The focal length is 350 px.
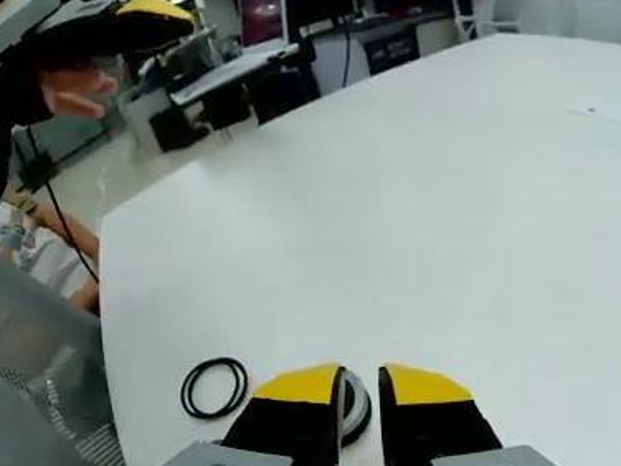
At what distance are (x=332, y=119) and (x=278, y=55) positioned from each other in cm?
19.8

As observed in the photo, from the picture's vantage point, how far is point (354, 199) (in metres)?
0.33

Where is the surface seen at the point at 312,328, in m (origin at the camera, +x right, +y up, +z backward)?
(0.000, -0.061, -0.220)

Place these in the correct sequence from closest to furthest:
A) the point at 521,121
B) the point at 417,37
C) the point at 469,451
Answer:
the point at 469,451, the point at 521,121, the point at 417,37

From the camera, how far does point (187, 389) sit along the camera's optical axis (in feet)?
0.67

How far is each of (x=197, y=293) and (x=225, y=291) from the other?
1.15 inches

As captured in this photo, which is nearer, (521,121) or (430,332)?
(430,332)

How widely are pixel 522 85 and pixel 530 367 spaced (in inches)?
19.31

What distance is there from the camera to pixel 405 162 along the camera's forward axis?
354 mm

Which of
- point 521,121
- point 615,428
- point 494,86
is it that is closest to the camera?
point 615,428

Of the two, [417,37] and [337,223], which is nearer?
[337,223]

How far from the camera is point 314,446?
0.230ft

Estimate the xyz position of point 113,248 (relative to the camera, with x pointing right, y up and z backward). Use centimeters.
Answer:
(-25.9, -2.7, -40.6)

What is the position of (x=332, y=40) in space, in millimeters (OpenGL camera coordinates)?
(110, 1192, -1939)

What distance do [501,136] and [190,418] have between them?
0.39 m

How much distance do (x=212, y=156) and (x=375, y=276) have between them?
1.372ft

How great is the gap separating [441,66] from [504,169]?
0.47m

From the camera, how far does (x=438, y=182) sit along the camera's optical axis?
0.31 metres

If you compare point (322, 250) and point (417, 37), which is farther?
point (417, 37)

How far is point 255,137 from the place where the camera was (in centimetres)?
57.1

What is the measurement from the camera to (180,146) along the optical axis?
3.40 meters

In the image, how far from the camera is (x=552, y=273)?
0.602ft

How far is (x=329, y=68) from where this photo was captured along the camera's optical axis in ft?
6.63
